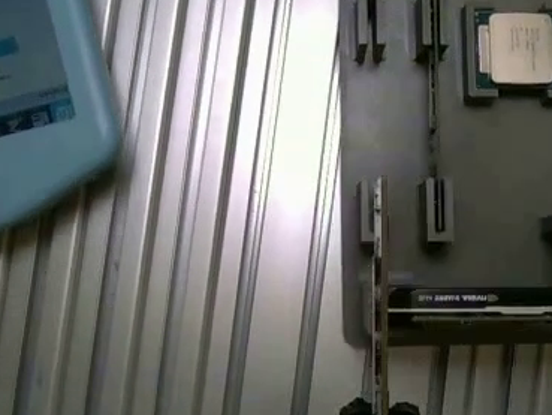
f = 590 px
[INFO] sensor-to-surface at (x=123, y=66) distance: 14.3 inches
[INFO] distance between the surface at (x=66, y=337) and the surface at (x=123, y=66): 6.3 inches
[INFO] range to the surface at (x=66, y=337): 13.5 inches
[INFO] range to the surface at (x=331, y=319): 13.3 inches
[INFO] the surface at (x=65, y=273) depth estimate: 13.7 inches
[INFO] viewer distance to the surface at (x=335, y=200): 13.7 inches
[INFO] estimated 3D distance, the surface at (x=331, y=319) to the surface at (x=65, y=273): 6.1 inches
